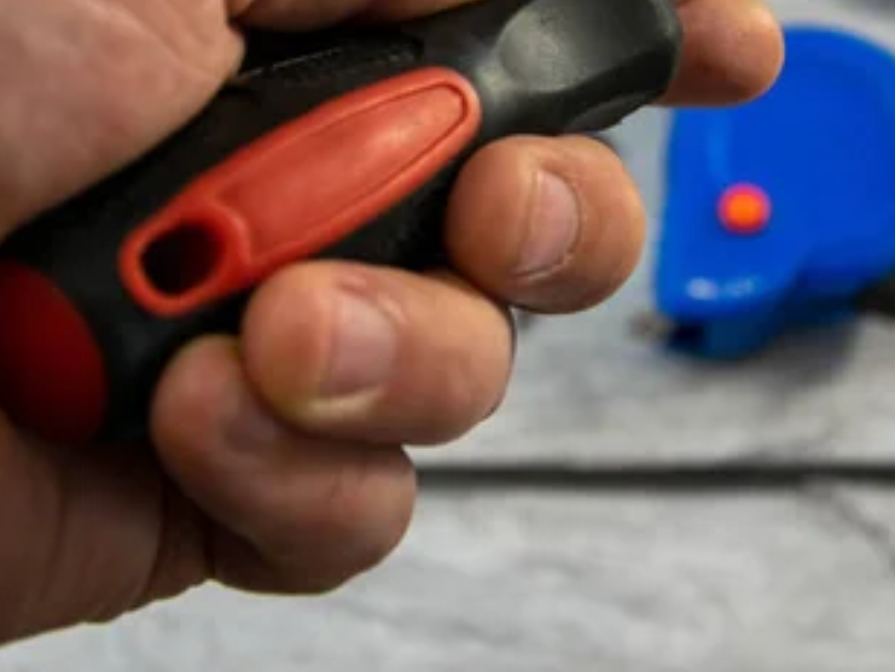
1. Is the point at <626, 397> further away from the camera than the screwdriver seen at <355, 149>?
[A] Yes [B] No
[A] Yes
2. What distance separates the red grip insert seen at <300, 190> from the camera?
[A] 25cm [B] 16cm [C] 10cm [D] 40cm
[A] 25cm
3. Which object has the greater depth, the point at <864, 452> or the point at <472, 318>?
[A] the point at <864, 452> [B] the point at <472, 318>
[A] the point at <864, 452>
